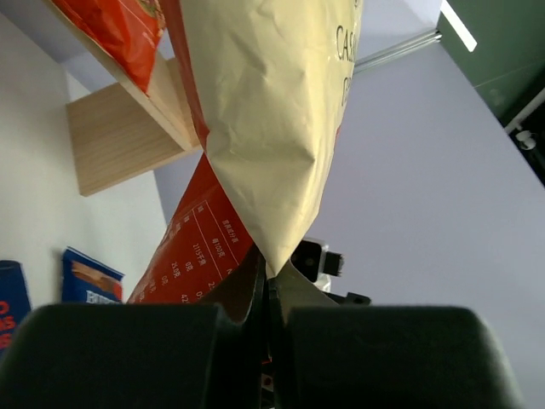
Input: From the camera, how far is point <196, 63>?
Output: 8.3 cm
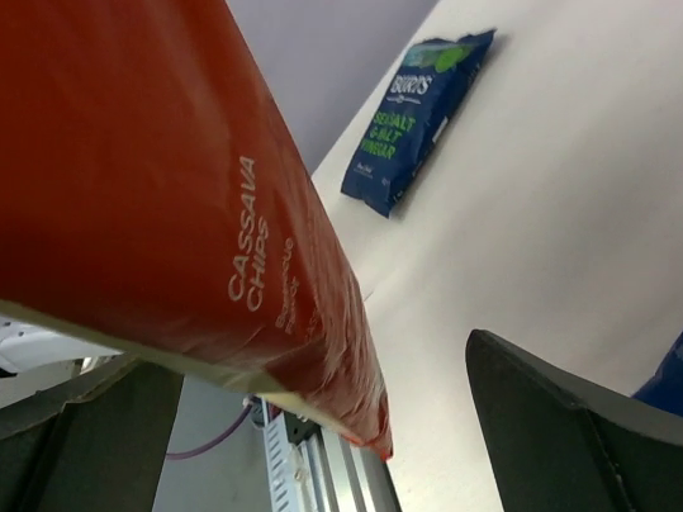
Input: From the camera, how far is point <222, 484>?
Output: 55.5 cm
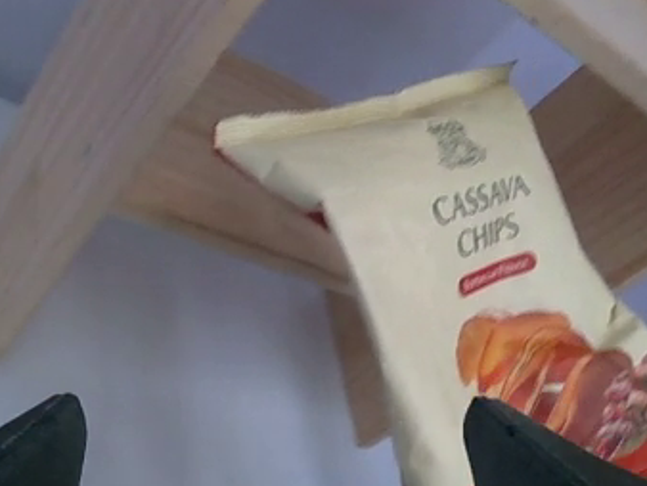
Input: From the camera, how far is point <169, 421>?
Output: 60.8 cm
